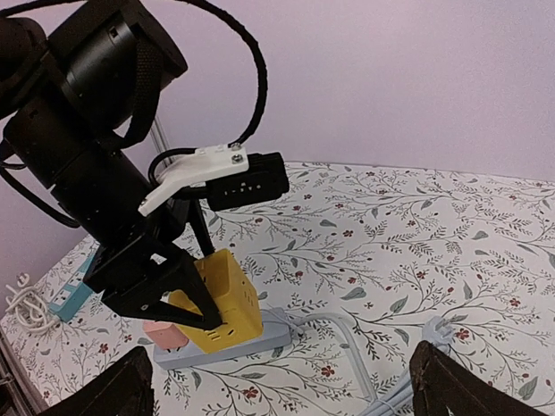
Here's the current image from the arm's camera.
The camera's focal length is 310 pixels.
> What's the z-distance of the point at (262, 47) from the camera in m?
0.595 meters
> What's the depth of the point at (29, 71) in this frame in m?
0.120 meters
> Is distance camera to the point at (313, 361) smaller than 0.71 meters? (yes/no)
yes
> At what distance from the camera does the point at (446, 72) appear in m?
0.457 meters
